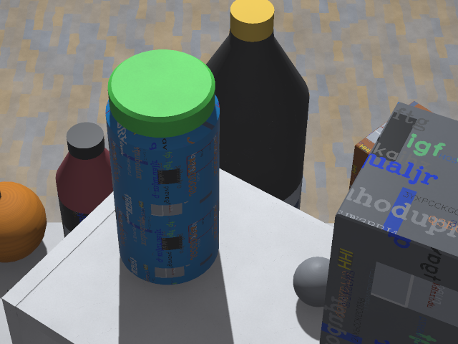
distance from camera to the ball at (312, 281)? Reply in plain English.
The distance between the camera and the ball at (312, 281) comes out to 63 cm.
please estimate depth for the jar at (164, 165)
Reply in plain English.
In camera coordinates, the jar at (164, 165) has a depth of 57 cm.
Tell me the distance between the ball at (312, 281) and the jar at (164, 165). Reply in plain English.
In the real scene, the ball at (312, 281) and the jar at (164, 165) are separated by 12 cm, point to point.
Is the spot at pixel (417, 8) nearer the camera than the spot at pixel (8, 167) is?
no
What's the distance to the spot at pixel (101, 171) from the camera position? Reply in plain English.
The camera is separated from the spot at pixel (101, 171) by 88 cm.
